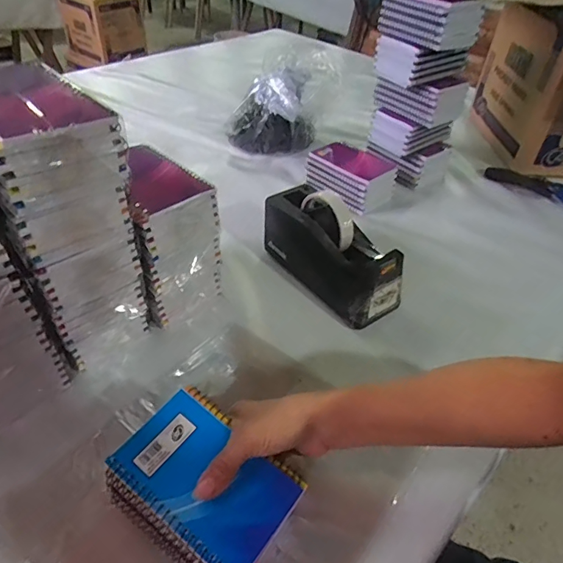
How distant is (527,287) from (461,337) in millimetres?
158

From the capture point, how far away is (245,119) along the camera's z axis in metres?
0.806

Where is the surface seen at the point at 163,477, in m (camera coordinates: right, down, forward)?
(-0.089, 0.148, 0.340)

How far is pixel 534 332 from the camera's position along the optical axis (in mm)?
600

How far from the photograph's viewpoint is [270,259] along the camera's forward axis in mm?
641

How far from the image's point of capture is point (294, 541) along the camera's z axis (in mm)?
377

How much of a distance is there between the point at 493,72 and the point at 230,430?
2.989 feet

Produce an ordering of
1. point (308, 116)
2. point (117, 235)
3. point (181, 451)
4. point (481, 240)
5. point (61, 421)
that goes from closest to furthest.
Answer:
point (181, 451) < point (117, 235) < point (61, 421) < point (481, 240) < point (308, 116)

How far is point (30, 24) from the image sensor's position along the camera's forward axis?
79.83 inches

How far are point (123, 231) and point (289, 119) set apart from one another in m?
0.499

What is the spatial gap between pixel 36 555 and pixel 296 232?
41.3 centimetres

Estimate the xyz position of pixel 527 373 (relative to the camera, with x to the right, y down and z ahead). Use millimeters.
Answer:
(194, 72, 352)

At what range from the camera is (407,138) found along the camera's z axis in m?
0.742

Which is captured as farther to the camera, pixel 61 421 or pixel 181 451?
pixel 61 421

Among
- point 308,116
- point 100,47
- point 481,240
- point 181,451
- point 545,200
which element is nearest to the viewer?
point 181,451

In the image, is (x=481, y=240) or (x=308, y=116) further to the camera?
(x=308, y=116)

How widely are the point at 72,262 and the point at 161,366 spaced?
6.64 inches

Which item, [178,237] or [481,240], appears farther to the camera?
[481,240]

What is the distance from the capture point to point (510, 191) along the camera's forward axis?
2.576 ft

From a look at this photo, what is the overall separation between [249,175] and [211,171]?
0.075m

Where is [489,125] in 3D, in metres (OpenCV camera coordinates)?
(0.434, -0.326, 0.935)

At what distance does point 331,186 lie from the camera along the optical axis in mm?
744

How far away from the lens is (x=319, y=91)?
823 millimetres
